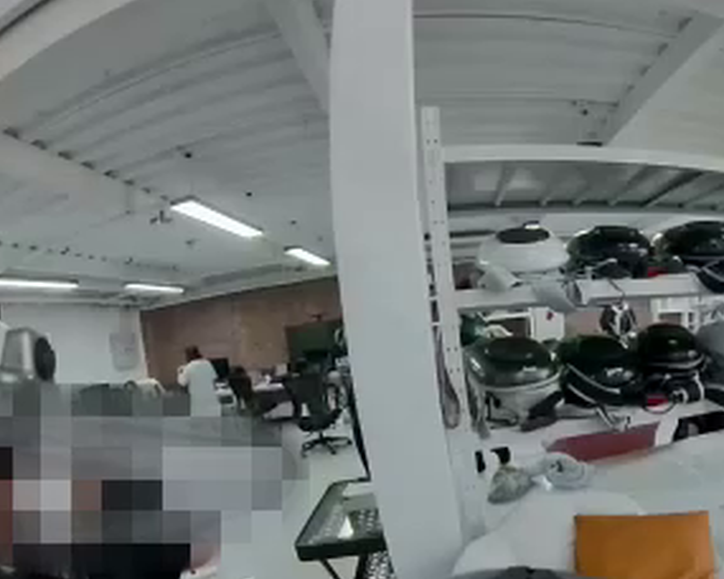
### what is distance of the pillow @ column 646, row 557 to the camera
around 0.58 meters

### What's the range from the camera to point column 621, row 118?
around 2.26 meters

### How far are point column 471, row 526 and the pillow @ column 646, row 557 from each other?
around 0.53 meters

